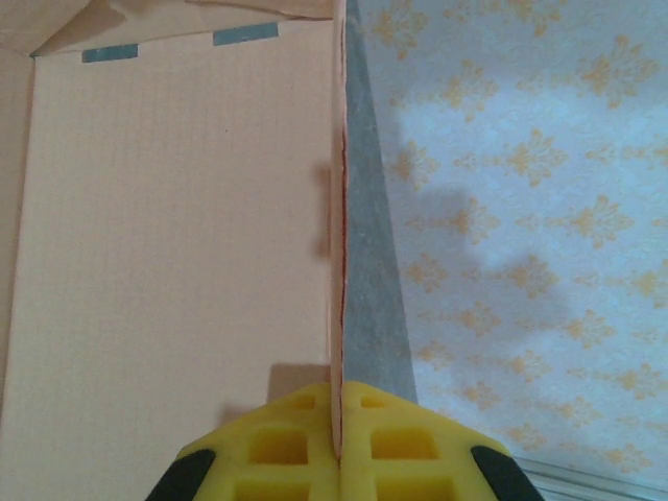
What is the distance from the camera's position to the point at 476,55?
0.38 m

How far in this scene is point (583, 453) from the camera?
578mm

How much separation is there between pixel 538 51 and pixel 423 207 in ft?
0.63

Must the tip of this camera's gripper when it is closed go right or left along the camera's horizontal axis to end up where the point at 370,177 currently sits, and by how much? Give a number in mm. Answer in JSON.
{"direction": "right", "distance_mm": 34}

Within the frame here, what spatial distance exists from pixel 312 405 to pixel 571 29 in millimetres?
397

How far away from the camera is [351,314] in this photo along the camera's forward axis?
0.40 meters

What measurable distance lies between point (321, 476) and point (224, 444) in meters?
0.02

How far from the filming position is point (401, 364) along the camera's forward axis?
0.56 m

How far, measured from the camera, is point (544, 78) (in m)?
0.37

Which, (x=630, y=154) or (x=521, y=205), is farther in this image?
(x=521, y=205)

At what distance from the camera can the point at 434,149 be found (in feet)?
1.44

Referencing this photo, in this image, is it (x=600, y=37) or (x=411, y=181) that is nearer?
(x=600, y=37)

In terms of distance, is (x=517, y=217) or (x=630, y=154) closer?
(x=630, y=154)

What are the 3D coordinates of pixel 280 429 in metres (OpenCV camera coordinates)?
(-0.010, 0.032, 0.071)

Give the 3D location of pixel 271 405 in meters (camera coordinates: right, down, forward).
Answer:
(-0.013, 0.030, 0.078)

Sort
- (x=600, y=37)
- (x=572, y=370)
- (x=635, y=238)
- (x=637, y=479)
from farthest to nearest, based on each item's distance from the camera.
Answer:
(x=637, y=479) > (x=572, y=370) > (x=635, y=238) > (x=600, y=37)

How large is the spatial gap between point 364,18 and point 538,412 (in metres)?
0.56

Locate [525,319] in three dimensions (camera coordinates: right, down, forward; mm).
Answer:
(233, 91, 505)

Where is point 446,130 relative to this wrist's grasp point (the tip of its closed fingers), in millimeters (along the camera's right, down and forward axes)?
(113, -157, 333)

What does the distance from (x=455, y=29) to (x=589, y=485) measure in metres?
0.63

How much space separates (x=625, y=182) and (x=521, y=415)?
36.7 centimetres

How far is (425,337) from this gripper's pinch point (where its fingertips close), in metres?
0.51

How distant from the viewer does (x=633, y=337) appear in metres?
0.46

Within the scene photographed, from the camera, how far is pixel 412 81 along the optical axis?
16.26 inches

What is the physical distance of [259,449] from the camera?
0.07 meters

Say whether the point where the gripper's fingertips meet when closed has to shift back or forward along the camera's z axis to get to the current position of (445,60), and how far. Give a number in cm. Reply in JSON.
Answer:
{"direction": "forward", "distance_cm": 29.9}

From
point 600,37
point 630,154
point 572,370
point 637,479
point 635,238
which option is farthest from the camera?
point 637,479
